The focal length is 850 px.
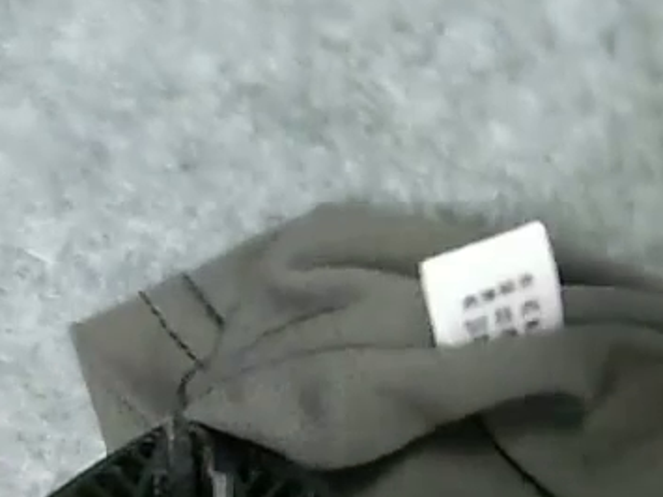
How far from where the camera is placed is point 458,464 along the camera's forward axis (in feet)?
0.426

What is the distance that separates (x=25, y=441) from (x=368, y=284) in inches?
2.34

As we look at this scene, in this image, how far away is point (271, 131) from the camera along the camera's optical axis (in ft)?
0.427

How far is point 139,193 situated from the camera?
0.423 feet

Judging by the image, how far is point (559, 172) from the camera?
133 mm

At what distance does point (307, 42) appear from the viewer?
0.130m

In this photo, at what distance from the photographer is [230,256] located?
12.9 cm

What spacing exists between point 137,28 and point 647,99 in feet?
0.251

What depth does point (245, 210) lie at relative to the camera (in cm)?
13.0

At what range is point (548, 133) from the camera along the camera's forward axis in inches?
5.24

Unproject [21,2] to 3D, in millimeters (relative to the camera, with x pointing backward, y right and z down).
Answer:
(-127, -47, -37)

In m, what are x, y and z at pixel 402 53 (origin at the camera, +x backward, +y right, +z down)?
(-0.131, 0.010, -0.029)

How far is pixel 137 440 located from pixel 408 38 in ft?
0.234

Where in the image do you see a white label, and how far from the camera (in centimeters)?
[492,286], 12.4 centimeters

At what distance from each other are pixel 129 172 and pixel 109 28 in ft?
0.071
